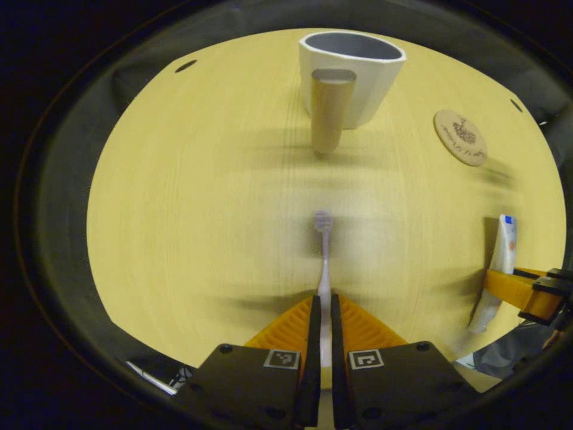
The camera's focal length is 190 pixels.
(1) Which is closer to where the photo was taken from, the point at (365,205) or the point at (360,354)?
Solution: The point at (360,354)
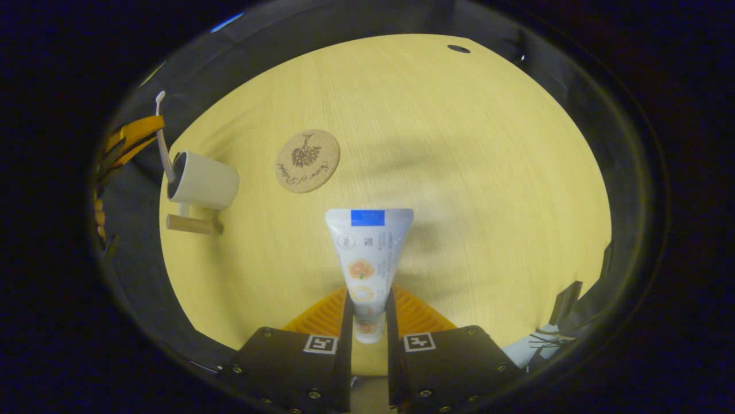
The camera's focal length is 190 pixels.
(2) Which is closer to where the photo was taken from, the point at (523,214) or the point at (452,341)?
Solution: The point at (452,341)
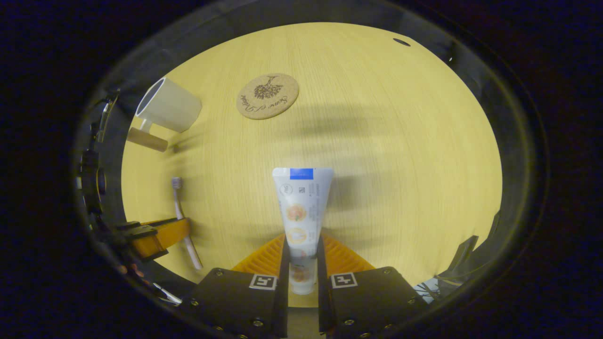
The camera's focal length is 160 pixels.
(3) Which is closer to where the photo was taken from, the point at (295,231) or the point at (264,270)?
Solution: The point at (264,270)
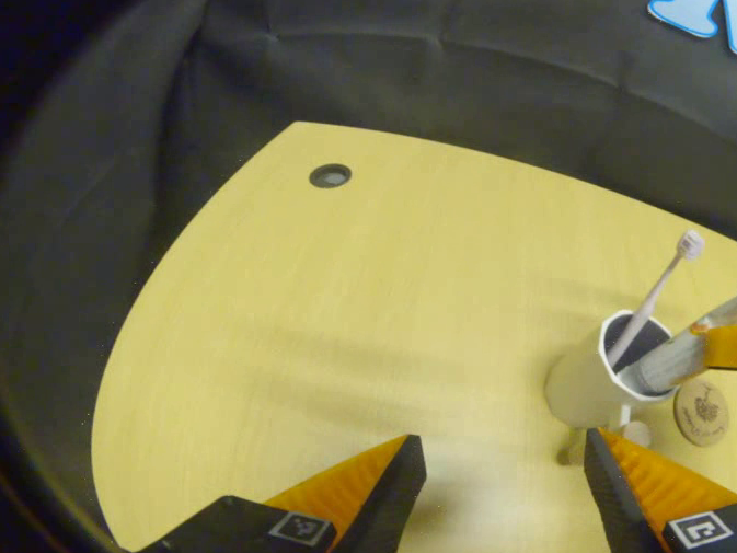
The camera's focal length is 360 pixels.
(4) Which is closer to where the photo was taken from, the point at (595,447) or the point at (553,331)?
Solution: The point at (595,447)
